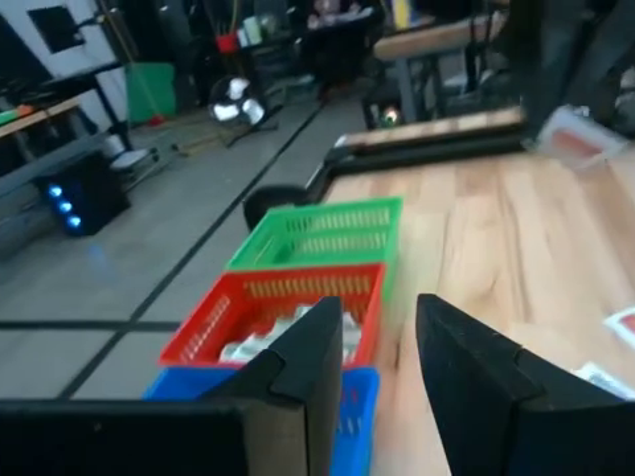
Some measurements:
quick check: the spot at <109, 221> or the spot at <569, 337> closer to cam?
The spot at <569, 337>.
How much further from the lens than the spot at <375, 250> is the spot at <160, 189>?
3403 mm.
What depth does the camera see the spot at <439, 213> at?
486 mm.
For this image, determine the depth of the spot at <607, 206>.
408 mm.
How far is the spot at <160, 189> located from the spot at <607, 206>?
3842 mm.
What depth does the camera see the spot at <455, 292> at?
366 mm.
Based on this photo, what's the distance between the spot at <455, 292> and the spot at <569, 337>?
97 mm.
